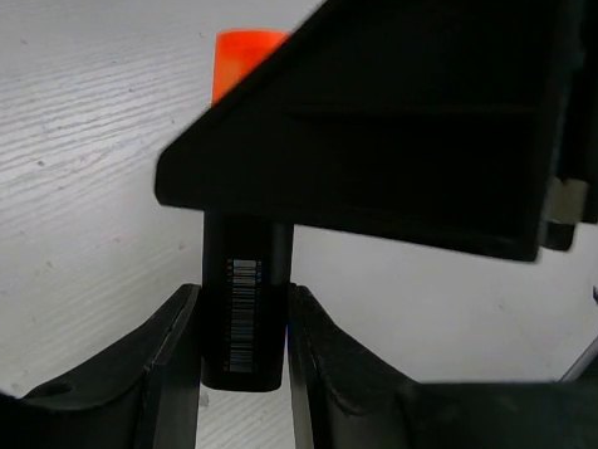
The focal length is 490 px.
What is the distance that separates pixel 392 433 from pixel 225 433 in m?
0.249

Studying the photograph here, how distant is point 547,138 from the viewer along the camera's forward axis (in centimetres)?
8.1

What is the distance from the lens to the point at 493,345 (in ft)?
1.260

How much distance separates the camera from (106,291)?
24.1 centimetres

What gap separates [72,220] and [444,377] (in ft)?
0.878

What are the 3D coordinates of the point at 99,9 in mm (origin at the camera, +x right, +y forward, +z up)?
(-110, 267, 119)

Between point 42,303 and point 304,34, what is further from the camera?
point 42,303

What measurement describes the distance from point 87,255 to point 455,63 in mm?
206

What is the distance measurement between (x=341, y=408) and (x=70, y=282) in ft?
0.736

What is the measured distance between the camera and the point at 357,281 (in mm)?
326

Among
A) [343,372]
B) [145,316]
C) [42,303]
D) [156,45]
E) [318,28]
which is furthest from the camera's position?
[156,45]

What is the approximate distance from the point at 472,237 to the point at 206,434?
0.711 ft

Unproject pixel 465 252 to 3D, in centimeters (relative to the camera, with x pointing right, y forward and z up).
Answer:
(2.8, 8.6, -0.5)

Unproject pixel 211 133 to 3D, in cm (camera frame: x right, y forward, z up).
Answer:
(-1.9, 10.7, 2.0)

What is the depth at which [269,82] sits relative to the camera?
10.4cm

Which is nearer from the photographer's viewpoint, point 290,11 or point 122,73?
point 122,73

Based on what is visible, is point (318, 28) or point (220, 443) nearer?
point (318, 28)

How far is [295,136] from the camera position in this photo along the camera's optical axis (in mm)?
102

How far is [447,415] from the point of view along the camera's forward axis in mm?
33

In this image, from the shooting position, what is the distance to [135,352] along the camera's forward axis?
0.290ft

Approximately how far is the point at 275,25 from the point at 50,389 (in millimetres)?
304

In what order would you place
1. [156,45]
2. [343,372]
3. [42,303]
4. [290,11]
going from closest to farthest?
[343,372], [42,303], [156,45], [290,11]

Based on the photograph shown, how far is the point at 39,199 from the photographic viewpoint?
23.2cm
